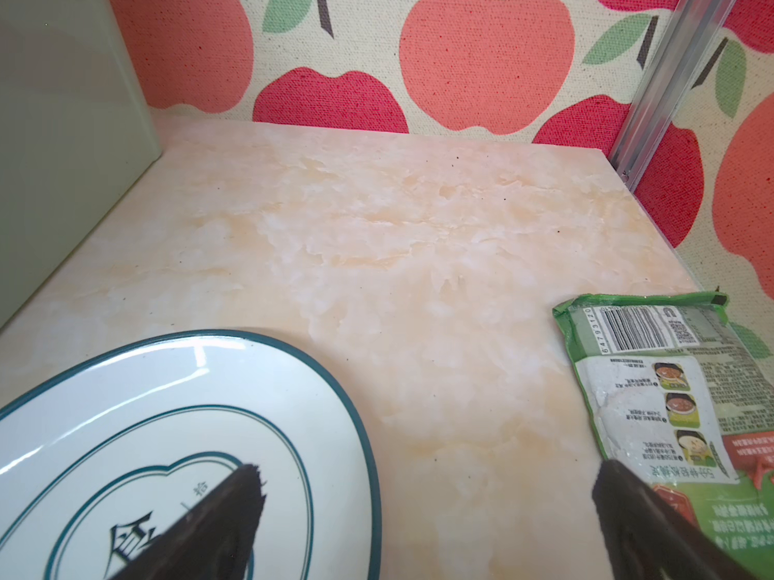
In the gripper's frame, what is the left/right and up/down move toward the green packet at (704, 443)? 14.3 cm to the right, 6.2 cm down
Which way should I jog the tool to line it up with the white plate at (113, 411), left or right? left
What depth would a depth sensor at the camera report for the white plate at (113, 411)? 16.4 cm
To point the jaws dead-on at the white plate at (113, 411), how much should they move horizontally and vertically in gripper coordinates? 14.7 cm to the left, 3.7 cm down
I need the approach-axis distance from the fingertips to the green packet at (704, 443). 6.1 cm
